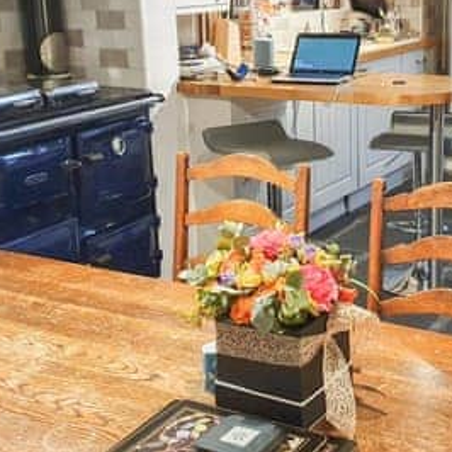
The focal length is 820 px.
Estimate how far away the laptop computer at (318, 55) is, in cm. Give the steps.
Edges: (275, 80), (361, 38)
Actual span: about 41.7 cm
Span in the image = sqrt((361 - 275)^2 + (80 - 38)^2) = 96 px
Distance = focal length * actual span / span in the image = 820 * 41.7 / 96 = 356.2 cm
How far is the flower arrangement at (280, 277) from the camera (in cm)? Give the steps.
Edges: (188, 265), (354, 297)
Actual span: about 25.6 cm
Span in the image = sqrt((354 - 188)^2 + (297 - 265)^2) = 169 px
Distance = focal length * actual span / span in the image = 820 * 25.6 / 169 = 124.2 cm
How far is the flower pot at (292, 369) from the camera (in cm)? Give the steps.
Edges: (213, 386), (354, 387)
Actual span: about 21.7 cm
Span in the image = sqrt((354 - 213)^2 + (387 - 386)^2) = 141 px
Distance = focal length * actual span / span in the image = 820 * 21.7 / 141 = 126.2 cm
